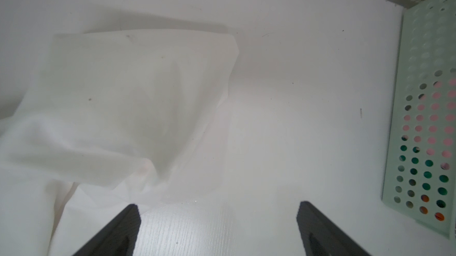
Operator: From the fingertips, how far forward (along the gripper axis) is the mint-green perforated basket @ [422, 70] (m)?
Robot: About 0.200 m.
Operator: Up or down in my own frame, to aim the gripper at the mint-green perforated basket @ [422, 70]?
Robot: Up.
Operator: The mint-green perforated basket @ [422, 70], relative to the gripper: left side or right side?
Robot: Right.
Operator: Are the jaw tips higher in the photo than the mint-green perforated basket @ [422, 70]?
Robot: No.
